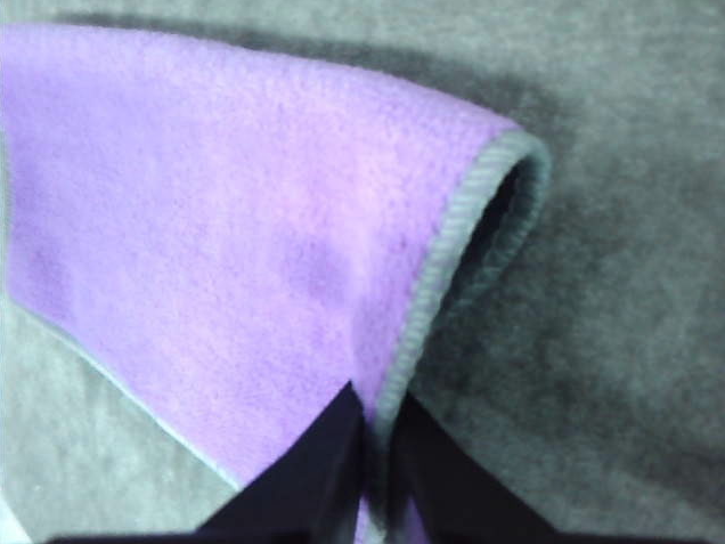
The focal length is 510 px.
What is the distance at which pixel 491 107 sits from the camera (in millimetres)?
103

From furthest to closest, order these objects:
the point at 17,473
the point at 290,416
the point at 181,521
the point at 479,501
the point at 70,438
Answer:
the point at 17,473 → the point at 70,438 → the point at 181,521 → the point at 290,416 → the point at 479,501

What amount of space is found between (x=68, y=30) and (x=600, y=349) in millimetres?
191

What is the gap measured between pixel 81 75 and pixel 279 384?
122mm

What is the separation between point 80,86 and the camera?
0.176m

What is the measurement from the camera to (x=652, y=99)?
0.085m

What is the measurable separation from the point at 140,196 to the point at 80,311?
0.070m

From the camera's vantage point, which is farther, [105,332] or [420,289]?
[105,332]

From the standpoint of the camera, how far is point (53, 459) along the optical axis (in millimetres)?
277

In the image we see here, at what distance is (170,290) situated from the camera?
0.176 meters

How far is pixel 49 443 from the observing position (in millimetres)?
278

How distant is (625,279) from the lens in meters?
0.091

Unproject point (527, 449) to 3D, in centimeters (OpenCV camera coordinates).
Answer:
(3.4, 3.6, 10.6)

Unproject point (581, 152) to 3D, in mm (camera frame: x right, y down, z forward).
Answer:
(40, -22, 93)

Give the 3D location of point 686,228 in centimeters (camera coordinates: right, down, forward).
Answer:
(5.3, -0.7, 8.4)

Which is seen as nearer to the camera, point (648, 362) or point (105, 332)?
point (648, 362)

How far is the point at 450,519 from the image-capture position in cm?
6.9

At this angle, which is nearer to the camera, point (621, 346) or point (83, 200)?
point (621, 346)

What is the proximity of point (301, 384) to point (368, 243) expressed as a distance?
0.182 feet

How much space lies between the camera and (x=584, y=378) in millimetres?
97

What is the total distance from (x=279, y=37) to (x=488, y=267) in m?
0.086

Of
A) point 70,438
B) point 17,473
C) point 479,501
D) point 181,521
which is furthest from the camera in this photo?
point 17,473

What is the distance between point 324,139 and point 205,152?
0.050m
